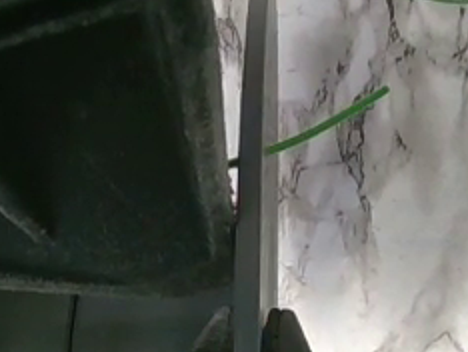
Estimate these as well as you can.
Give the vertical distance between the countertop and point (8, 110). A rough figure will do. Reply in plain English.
It's 225 mm up.
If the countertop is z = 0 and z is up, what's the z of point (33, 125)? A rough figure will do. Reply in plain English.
Its height is 222 mm.
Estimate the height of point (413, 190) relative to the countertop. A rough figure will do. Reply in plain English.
Its height is 0 mm.
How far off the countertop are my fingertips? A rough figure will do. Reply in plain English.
The drop is 166 mm.
